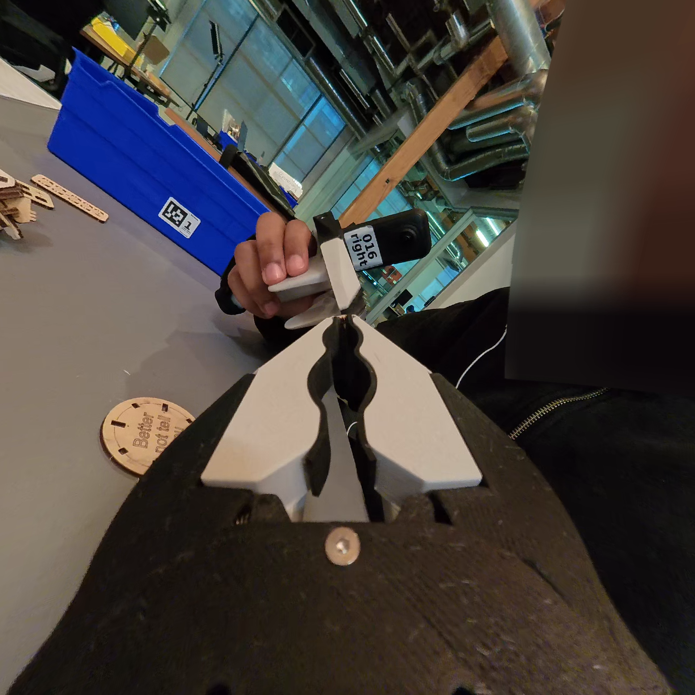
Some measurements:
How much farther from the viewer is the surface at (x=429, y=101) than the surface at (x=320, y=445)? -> 3.400 metres
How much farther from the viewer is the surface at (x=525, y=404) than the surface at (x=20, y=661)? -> 0.176 metres
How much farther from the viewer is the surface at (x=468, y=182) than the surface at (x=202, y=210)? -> 3.692 metres
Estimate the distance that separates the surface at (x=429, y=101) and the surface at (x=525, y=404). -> 4.462 metres
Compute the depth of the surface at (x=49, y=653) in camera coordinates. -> 0.042 metres
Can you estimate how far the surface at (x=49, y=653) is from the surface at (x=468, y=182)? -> 4.954 metres
